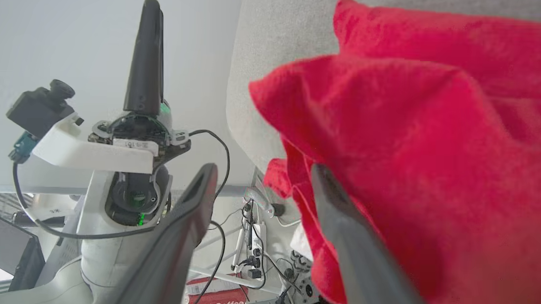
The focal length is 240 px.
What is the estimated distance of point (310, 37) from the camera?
0.219 metres

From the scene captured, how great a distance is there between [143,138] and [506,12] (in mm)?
225

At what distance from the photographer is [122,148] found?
0.173 m

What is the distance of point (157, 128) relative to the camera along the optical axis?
0.626ft

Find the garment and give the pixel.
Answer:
[440,154]

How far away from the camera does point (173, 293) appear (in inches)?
2.36

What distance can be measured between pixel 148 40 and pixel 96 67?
2.006 ft

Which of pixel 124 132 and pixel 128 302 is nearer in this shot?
pixel 128 302

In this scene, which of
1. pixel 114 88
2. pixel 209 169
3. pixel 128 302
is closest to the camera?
pixel 128 302

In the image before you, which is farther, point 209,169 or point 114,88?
point 114,88

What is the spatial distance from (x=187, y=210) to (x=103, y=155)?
13.5 centimetres

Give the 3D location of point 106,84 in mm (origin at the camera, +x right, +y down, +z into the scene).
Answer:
(-459, -190, 646)

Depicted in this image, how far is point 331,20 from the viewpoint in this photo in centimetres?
19.7

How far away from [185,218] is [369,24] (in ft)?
0.458

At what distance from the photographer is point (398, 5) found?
14.5 centimetres

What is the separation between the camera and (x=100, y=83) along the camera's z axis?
0.643 meters

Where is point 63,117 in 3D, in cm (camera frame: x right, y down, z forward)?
(-17.5, -2.9, 19.1)

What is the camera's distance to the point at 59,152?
170mm
